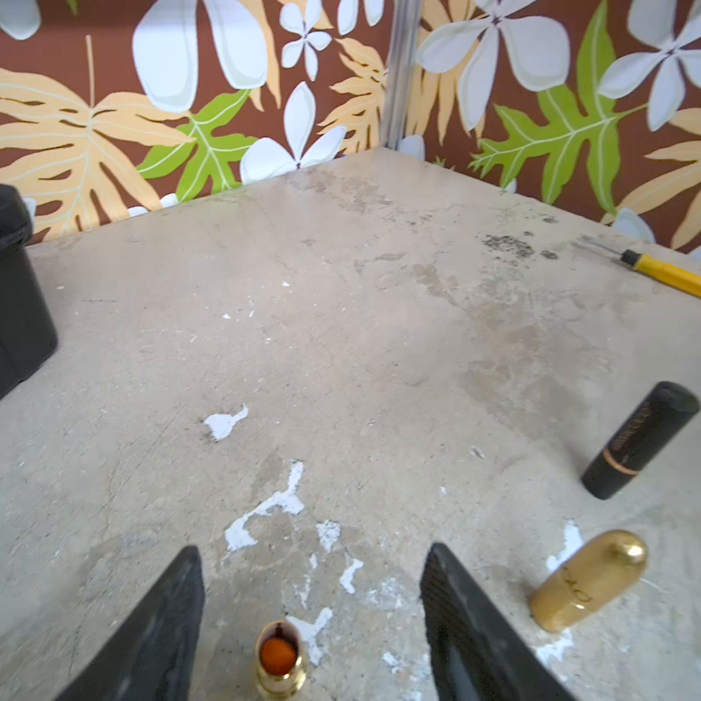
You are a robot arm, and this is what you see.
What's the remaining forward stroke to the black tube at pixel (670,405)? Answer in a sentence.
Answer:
The black tube at pixel (670,405) lies ahead of the gripper tips, along the gripper axis, by 0.096 m.
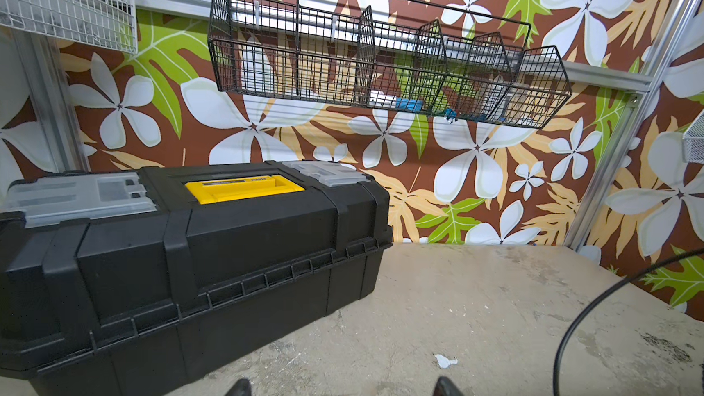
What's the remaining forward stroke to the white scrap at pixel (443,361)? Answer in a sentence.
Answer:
The white scrap at pixel (443,361) lies ahead of the gripper tips, along the gripper axis, by 0.194 m.
